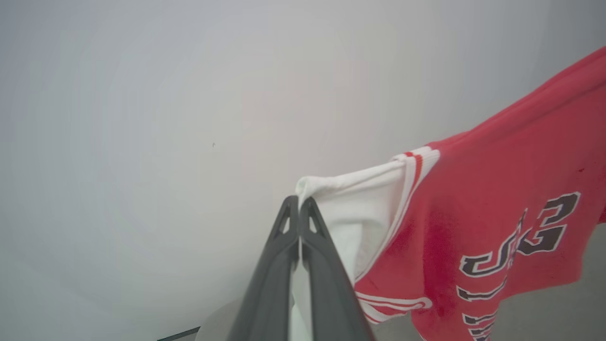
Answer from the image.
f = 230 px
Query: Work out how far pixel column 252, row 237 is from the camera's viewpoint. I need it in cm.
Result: approximately 63.6 centimeters
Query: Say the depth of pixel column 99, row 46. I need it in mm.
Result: approximately 349 millimeters
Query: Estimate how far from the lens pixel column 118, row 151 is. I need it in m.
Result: approximately 0.445 meters
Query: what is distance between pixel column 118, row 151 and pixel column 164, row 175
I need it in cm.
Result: approximately 9.5 centimeters
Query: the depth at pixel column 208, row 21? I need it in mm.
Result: approximately 363 millimeters
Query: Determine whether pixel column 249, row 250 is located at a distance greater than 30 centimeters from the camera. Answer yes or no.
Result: yes
